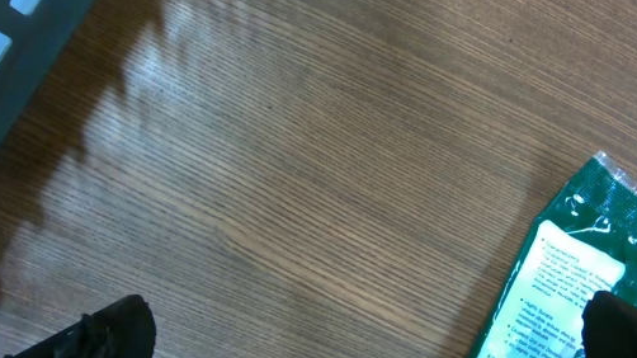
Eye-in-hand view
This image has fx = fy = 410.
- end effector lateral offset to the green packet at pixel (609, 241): Right by 13.4 cm
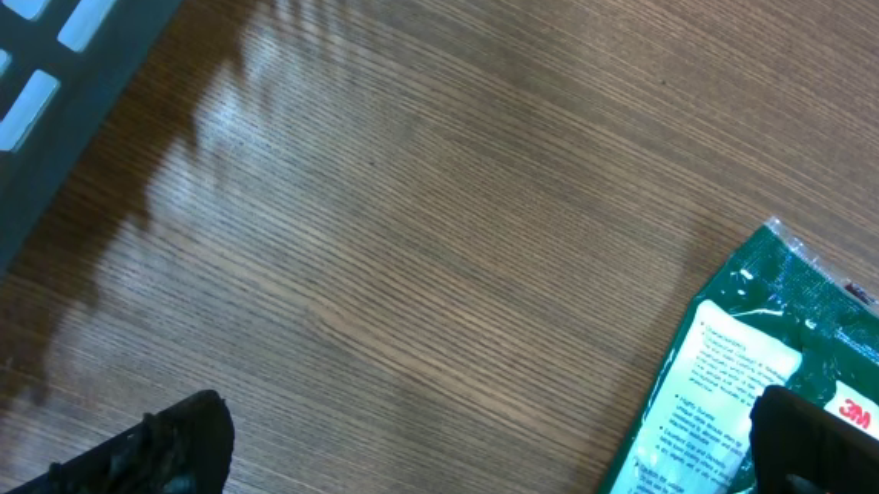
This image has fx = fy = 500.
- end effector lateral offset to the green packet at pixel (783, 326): Right by 13.3 cm
